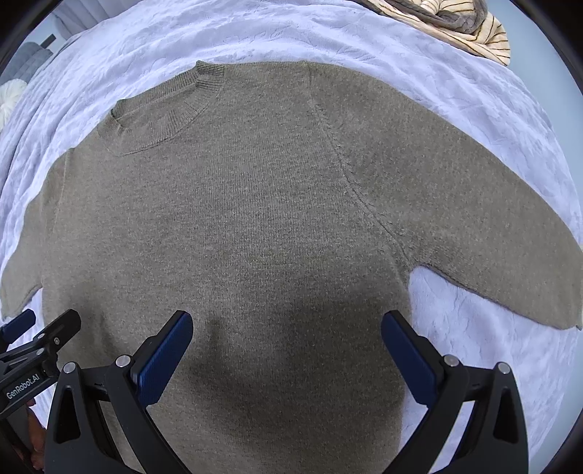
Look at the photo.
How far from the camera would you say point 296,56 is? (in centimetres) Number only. 20.2
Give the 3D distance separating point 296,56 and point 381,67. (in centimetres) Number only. 11.0
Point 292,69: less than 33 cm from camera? yes
